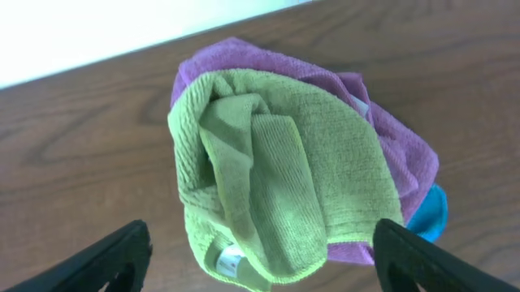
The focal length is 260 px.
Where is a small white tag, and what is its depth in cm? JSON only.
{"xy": [230, 258], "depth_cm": 19.0}
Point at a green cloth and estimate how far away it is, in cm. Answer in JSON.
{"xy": [288, 191], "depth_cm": 17.3}
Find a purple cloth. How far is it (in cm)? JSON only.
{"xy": [410, 156], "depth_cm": 20.5}
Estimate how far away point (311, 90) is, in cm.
20.0
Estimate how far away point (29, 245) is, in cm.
27.0
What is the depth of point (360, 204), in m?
0.186
